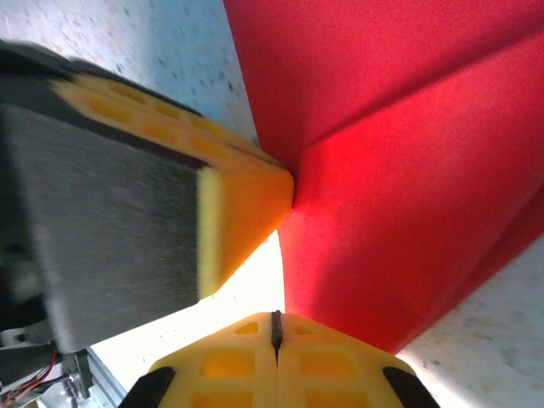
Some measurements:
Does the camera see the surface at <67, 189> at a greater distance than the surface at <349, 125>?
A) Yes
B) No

B

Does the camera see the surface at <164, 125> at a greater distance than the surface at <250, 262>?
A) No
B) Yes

A

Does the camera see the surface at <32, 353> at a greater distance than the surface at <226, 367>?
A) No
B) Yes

B

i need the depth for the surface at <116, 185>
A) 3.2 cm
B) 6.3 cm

B

